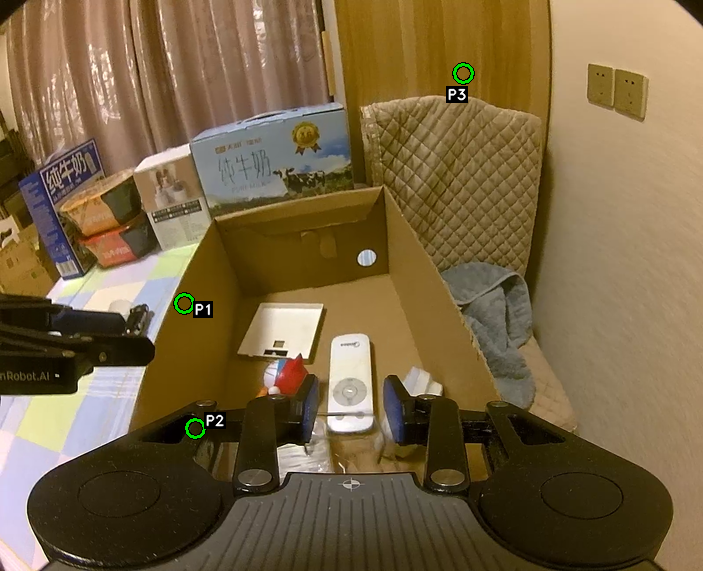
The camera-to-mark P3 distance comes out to 55.3 cm.
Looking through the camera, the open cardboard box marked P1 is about 27.0 cm away.
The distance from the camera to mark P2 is 7.2 cm.
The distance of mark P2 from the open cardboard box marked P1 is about 22.8 cm.
